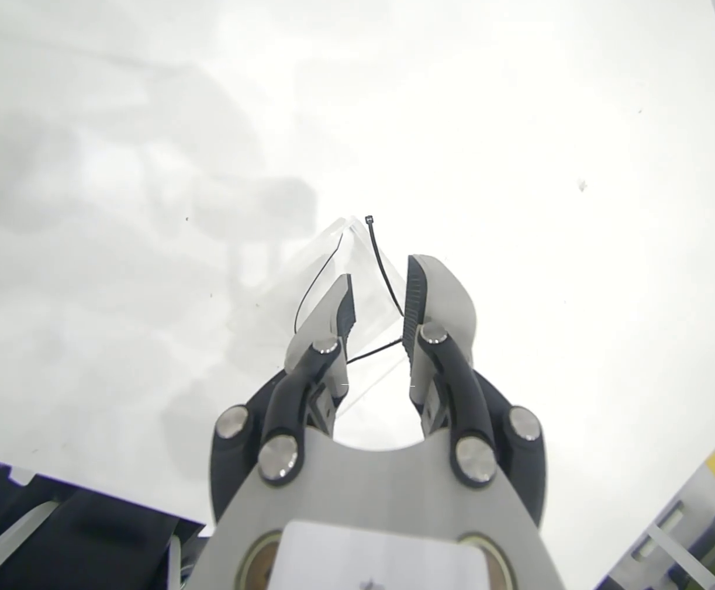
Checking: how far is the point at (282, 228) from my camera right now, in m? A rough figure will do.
approx. 0.18 meters

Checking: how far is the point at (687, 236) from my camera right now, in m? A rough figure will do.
approx. 0.25 meters

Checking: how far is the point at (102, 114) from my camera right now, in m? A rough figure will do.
approx. 0.15 meters

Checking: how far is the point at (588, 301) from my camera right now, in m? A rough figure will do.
approx. 0.25 meters

